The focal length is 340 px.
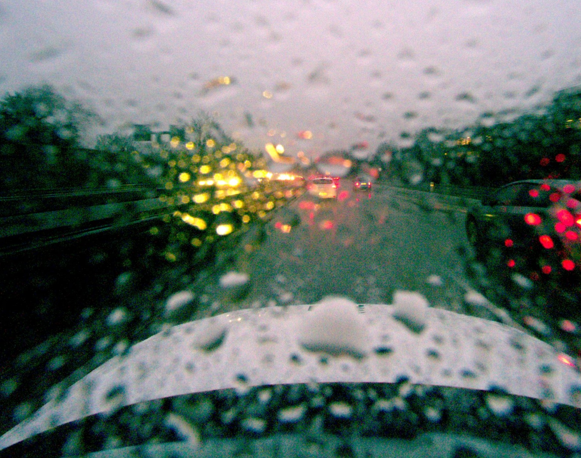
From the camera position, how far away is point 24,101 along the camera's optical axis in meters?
40.1

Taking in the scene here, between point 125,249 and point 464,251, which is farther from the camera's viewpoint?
point 125,249

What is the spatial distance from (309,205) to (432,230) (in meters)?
10.8

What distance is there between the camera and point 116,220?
680 cm

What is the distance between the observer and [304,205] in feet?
63.9

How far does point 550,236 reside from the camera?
178 inches

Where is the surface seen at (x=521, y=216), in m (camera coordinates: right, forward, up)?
(3.73, 5.17, 0.18)

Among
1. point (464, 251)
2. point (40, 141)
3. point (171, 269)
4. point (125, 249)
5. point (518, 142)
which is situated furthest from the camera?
point (40, 141)

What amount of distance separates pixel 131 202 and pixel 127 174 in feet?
103

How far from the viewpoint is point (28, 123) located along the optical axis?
40.5m

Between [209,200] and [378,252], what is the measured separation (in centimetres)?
596

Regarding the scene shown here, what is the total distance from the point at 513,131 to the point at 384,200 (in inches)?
1027

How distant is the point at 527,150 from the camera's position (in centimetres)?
3656

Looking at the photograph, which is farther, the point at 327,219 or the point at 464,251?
the point at 327,219

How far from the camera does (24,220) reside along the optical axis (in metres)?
4.13

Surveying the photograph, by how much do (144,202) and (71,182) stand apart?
27.8 metres

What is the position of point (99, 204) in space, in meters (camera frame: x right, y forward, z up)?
(-2.79, 5.44, 0.39)

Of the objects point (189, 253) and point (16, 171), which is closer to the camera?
point (189, 253)

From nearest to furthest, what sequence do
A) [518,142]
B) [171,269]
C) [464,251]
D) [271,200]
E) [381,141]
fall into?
[171,269] → [464,251] → [271,200] → [518,142] → [381,141]

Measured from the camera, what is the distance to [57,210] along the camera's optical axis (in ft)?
15.3

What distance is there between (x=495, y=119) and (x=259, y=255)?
156 feet

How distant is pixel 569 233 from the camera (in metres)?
4.03

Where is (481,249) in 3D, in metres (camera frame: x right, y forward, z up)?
(3.76, 6.50, -0.42)
